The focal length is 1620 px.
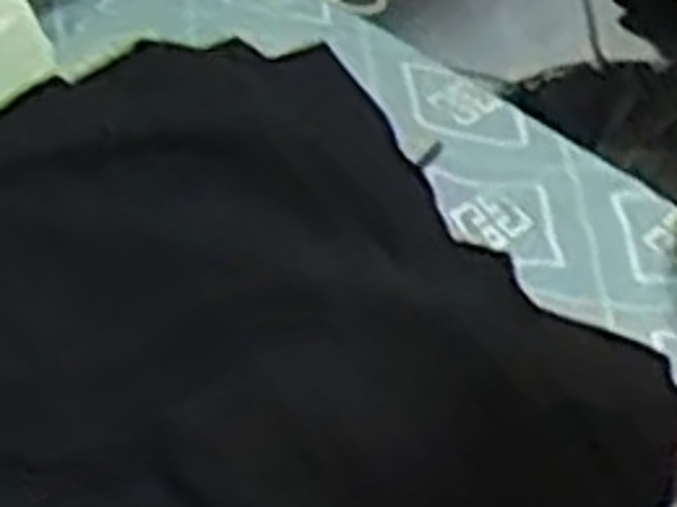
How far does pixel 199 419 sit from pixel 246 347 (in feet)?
0.096

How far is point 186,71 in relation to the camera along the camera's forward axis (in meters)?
0.595

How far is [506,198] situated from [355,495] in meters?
0.245

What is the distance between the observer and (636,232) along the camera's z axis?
2.322ft

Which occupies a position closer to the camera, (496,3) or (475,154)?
(475,154)

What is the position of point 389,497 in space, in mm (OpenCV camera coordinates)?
(15, 74, 490)

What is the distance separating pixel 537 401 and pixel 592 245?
0.623ft

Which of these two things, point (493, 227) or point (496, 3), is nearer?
point (493, 227)

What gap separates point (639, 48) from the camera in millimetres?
1624

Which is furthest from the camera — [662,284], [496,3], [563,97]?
[496,3]

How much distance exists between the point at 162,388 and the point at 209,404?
0.59 inches

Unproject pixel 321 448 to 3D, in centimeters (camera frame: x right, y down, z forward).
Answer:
(-0.5, 6.0, 49.7)

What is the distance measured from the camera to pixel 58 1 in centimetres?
83.7

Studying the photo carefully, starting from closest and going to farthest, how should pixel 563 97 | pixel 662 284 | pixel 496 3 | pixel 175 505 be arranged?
pixel 175 505 → pixel 662 284 → pixel 563 97 → pixel 496 3

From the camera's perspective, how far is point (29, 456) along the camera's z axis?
48.6 cm

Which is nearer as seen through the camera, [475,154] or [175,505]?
[175,505]

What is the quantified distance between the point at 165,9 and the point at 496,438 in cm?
40.2

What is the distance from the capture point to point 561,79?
1.106 m

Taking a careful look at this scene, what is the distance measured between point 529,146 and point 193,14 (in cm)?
19.9

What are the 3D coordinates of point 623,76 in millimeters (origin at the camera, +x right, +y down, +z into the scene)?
(195, -121, 1099)

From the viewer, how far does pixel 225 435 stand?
49.3cm

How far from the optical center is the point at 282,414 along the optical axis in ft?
1.640

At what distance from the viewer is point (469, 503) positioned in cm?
49.5
